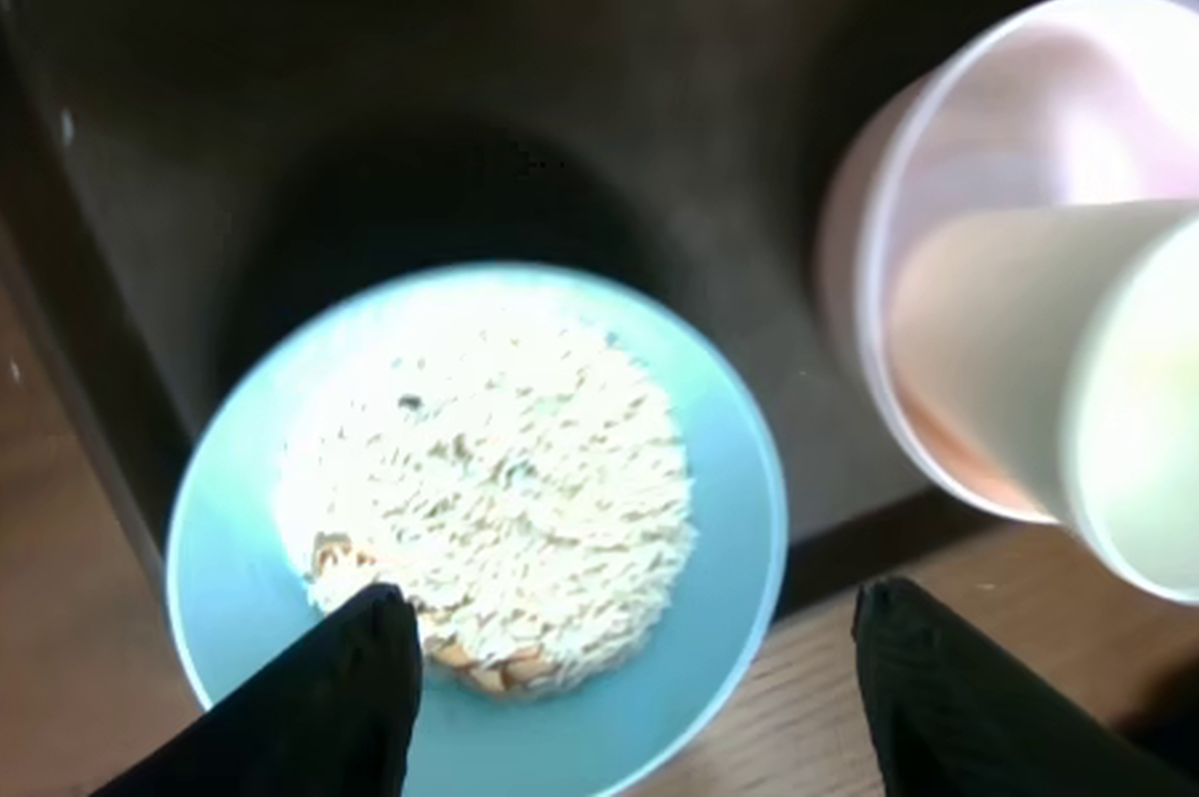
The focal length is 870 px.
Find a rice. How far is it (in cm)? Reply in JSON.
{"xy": [482, 474], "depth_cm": 21.0}
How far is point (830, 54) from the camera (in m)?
0.21
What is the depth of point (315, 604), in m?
0.20
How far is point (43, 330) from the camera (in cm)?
18.3
